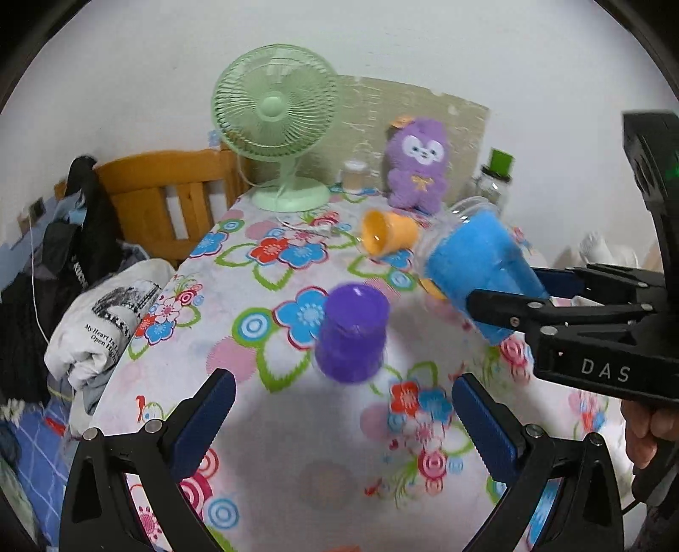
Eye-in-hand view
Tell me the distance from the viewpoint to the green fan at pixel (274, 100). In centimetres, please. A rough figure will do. Somewhere near 30 cm.
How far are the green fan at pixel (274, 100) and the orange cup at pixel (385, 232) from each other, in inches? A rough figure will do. ~11 in
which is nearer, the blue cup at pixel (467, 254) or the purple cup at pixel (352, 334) The blue cup sits closer.
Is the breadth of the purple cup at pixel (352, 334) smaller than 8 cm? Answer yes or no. yes
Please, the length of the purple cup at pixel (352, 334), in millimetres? It's 91 mm long.
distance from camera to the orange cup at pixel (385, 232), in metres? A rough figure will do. Maybe 0.37 m.
